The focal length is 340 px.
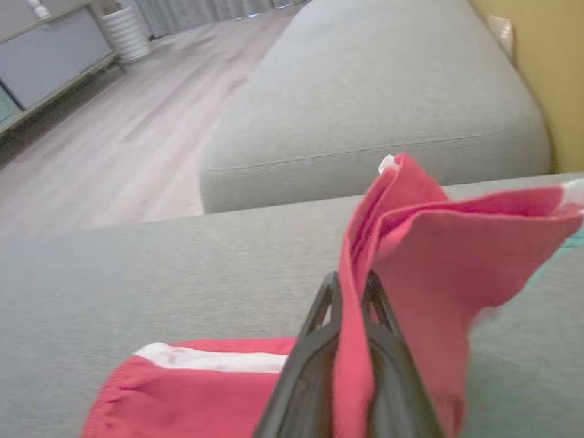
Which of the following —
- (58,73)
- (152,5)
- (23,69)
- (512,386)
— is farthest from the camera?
(152,5)

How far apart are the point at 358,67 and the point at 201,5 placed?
3561 mm

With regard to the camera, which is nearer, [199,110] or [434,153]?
[434,153]

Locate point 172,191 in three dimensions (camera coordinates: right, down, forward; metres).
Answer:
(-0.421, -0.094, 1.317)

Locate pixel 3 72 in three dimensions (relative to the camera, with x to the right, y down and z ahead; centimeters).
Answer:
(-155.5, -78.7, 212.0)

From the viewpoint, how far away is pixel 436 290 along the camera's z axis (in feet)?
0.411

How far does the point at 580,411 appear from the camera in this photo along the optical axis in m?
0.148

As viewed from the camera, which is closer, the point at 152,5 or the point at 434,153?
the point at 434,153

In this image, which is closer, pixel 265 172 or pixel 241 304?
pixel 241 304

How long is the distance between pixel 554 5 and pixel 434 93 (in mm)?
200

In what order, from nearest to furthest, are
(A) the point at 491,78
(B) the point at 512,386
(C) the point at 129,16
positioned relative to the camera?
(B) the point at 512,386
(A) the point at 491,78
(C) the point at 129,16

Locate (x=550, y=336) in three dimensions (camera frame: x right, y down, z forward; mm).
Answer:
(158, 71, 182)

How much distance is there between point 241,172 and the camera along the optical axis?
56.6cm

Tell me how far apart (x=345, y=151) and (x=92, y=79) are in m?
3.302

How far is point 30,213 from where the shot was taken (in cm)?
153.3

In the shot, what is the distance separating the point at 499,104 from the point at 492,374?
426 mm

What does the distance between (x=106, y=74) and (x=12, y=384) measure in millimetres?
3440

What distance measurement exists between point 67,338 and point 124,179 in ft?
4.330

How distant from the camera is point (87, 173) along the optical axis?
1.669 meters

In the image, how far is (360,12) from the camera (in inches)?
36.76

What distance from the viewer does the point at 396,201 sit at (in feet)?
0.389

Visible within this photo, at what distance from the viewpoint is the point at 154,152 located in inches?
64.09

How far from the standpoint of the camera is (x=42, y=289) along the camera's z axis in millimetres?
389
